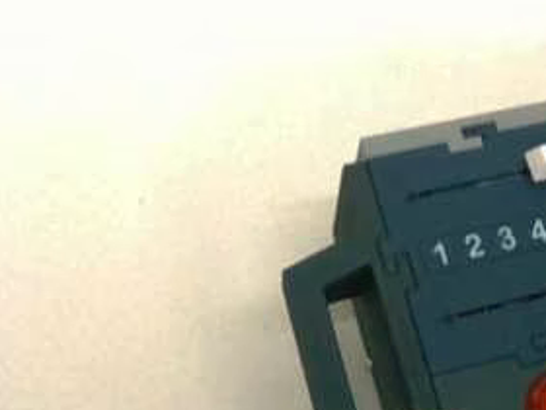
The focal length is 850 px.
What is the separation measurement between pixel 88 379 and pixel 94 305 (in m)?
0.04

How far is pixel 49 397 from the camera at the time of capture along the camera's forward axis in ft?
1.34

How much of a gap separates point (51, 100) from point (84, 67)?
2.6 cm

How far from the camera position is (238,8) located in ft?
1.63

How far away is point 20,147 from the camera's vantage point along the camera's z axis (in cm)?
46.3

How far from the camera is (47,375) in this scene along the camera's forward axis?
0.41 meters

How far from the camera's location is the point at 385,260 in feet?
1.14

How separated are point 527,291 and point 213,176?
184mm

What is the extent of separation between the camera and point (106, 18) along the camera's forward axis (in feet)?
1.62

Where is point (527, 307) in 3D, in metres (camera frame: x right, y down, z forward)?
(0.106, 0.042, 0.340)

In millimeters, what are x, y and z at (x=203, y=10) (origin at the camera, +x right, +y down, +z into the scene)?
(-37, -107, 497)

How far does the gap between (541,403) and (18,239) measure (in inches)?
10.64

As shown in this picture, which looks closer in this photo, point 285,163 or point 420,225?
point 420,225

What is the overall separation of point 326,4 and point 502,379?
0.26 meters

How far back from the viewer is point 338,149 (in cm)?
46.2

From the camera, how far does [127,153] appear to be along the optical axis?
461 mm

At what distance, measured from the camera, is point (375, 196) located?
14.27 inches

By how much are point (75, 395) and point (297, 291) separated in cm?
13.6

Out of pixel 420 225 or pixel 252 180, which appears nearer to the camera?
pixel 420 225

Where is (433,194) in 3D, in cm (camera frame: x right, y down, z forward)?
(7.0, -0.4, 36.5)
